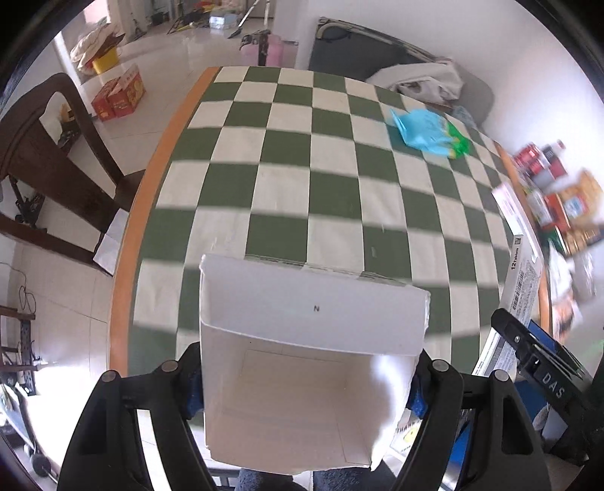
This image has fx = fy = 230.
How far from the camera would you say the spot at (171, 298) is? 24.1 centimeters.
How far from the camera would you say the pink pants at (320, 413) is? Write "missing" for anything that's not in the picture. missing
